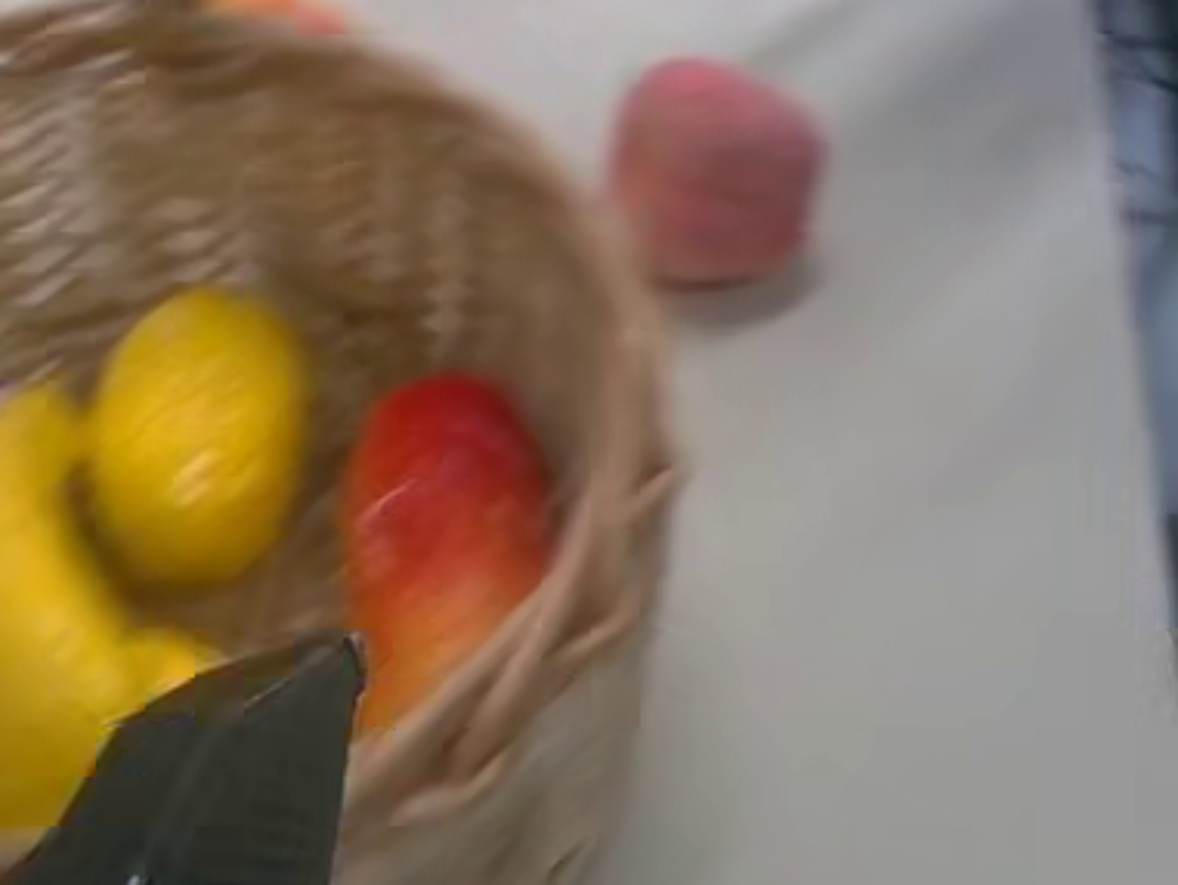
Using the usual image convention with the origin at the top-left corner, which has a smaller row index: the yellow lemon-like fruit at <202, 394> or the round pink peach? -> The round pink peach
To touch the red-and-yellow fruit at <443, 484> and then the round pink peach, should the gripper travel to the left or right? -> Right
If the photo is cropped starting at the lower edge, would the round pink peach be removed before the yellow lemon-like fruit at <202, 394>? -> No
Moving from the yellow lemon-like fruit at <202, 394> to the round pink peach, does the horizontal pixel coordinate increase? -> Yes
